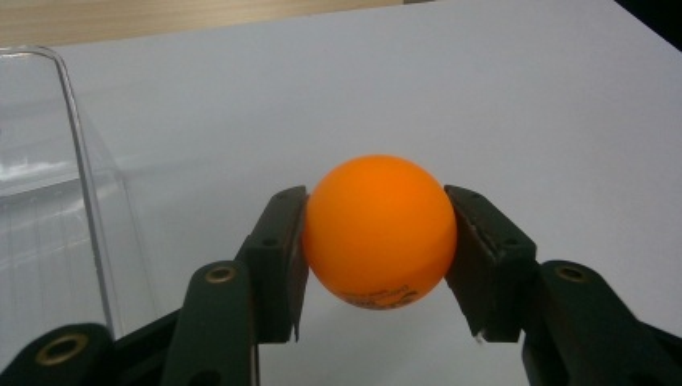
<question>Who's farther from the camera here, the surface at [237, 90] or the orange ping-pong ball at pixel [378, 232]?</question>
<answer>the surface at [237, 90]</answer>
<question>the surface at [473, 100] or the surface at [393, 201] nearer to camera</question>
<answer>the surface at [393, 201]</answer>
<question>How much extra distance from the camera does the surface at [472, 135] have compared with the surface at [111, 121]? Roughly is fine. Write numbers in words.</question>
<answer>five centimetres</answer>
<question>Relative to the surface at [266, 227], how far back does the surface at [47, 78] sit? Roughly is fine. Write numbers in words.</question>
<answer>thirteen centimetres</answer>
